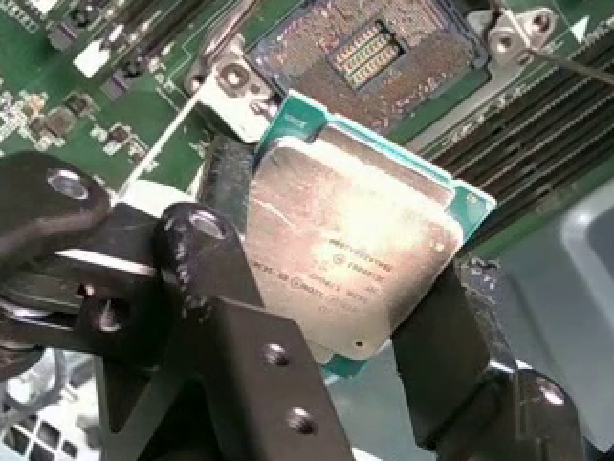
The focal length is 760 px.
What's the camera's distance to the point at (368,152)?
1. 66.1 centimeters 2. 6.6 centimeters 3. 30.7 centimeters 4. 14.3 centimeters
4. 14.3 centimeters
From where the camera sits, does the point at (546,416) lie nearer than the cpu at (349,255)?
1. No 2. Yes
2. Yes
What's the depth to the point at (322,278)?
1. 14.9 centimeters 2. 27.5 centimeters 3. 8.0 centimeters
1. 14.9 centimeters
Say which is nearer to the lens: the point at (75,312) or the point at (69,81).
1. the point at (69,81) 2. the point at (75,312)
2. the point at (75,312)
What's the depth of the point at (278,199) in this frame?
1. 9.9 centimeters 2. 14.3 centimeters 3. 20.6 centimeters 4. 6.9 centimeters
2. 14.3 centimeters
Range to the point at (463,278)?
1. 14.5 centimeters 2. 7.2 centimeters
1. 14.5 centimeters
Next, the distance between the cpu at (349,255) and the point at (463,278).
2.2 centimeters
